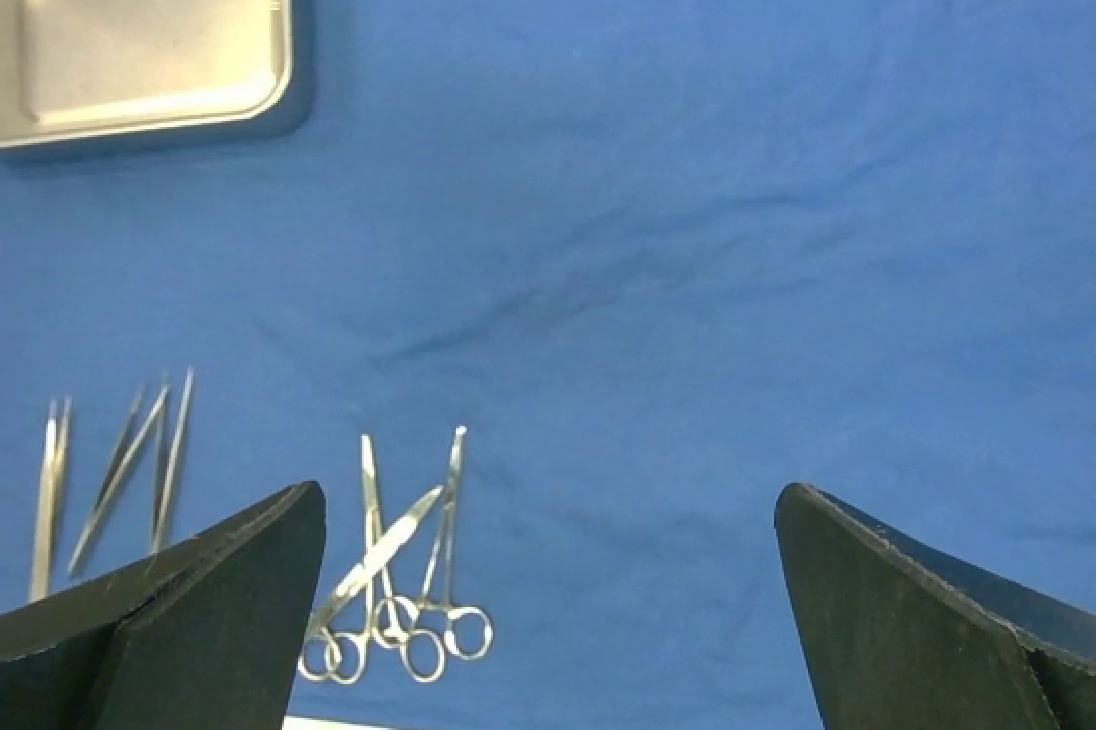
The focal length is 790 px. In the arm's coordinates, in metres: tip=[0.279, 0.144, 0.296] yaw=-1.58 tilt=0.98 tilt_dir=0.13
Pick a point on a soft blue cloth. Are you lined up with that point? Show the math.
Soft blue cloth: pixel (712, 210)
Where the gripper would land if it went straight down: (654, 487)
Gap right in the picture ~ 0.033 m
Gap up in the picture ~ 0.147 m
Picture right, in the arm's axes = (cos(yaw), sin(yaw)) = (cos(-1.58), sin(-1.58)) = (-0.009, -1.000)
Picture up, in the arm's axes = (-sin(yaw), cos(yaw)) = (1.000, -0.009)
Move = gap right * picture right + gap up * picture up = 0.033 * (-0.009, -1.000) + 0.147 * (1.000, -0.009) = (0.147, -0.034) m
Target = tip + move = (0.279, 0.144) + (0.147, -0.034) = (0.426, 0.110) m
Distance to move = sqrt(0.147**2 + (-0.034)**2) = 0.151 m
Lined up (within 0.02 m)? 0.151 >= 0.02, so no
